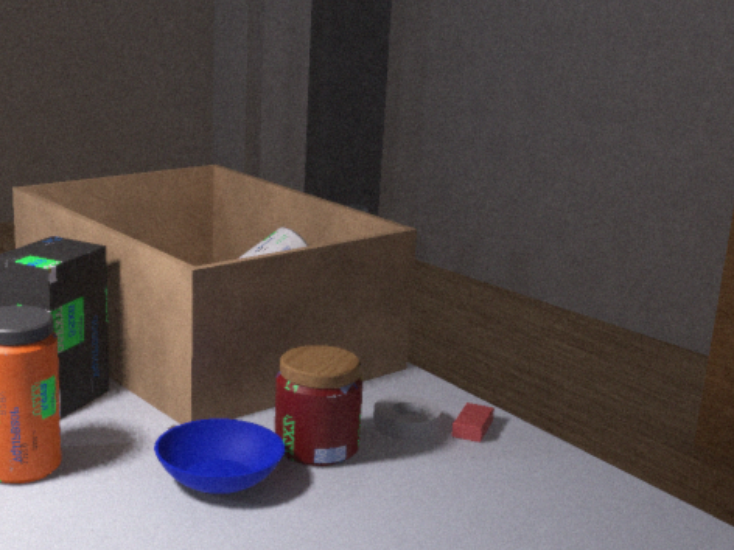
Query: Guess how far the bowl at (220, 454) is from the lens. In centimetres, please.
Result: 103 cm
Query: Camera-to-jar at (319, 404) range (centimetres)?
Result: 101 cm
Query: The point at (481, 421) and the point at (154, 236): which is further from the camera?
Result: the point at (154, 236)
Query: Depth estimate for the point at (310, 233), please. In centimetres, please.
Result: 137 cm
